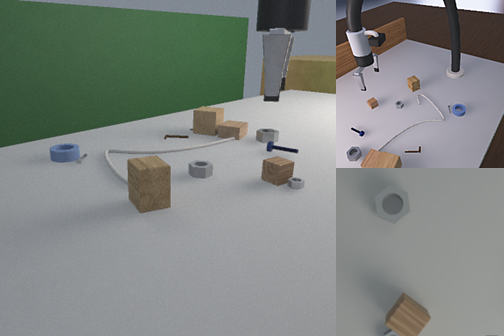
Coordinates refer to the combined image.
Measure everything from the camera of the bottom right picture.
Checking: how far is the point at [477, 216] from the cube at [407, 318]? 0.125 m.
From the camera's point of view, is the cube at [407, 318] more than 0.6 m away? No.
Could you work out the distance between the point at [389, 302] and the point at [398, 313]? 0.032 m.
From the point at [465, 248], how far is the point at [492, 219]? 0.041 m.
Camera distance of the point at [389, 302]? 0.278 m.
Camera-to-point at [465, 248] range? 0.283 m.
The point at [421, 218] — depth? 0.277 m.
